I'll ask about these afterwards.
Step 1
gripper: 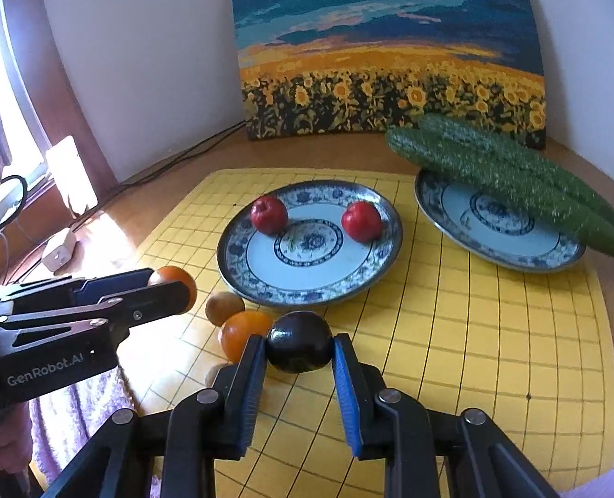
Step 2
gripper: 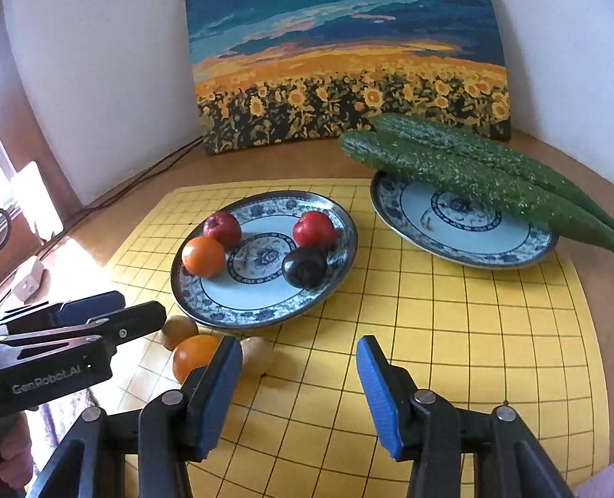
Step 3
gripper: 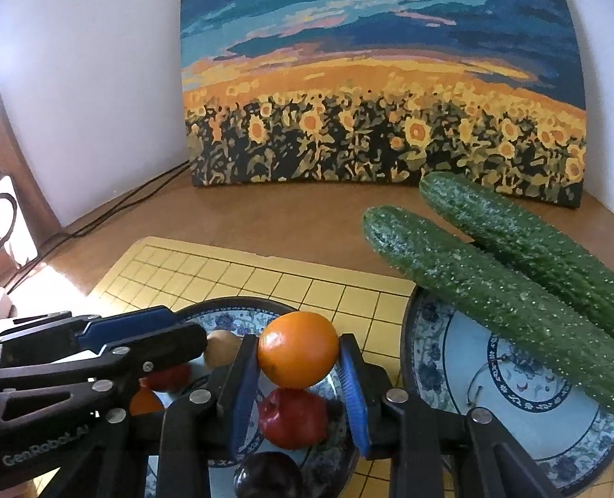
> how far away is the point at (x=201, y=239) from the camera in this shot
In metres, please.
About 0.256 meters from the camera.
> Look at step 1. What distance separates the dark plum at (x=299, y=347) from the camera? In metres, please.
I'd estimate 0.108 meters.
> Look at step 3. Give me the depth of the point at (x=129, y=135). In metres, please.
About 0.359 meters.
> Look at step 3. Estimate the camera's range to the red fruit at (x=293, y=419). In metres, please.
Its depth is about 0.101 meters.
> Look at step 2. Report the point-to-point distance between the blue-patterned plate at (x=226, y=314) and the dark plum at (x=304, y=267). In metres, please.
Estimated: 0.061 meters.
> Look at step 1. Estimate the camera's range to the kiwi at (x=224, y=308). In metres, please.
The depth is 0.183 meters.
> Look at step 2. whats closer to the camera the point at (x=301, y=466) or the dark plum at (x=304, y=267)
the point at (x=301, y=466)
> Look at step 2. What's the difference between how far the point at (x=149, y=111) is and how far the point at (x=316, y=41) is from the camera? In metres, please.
My estimate is 0.104 meters.
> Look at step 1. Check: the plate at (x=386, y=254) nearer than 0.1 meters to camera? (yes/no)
no
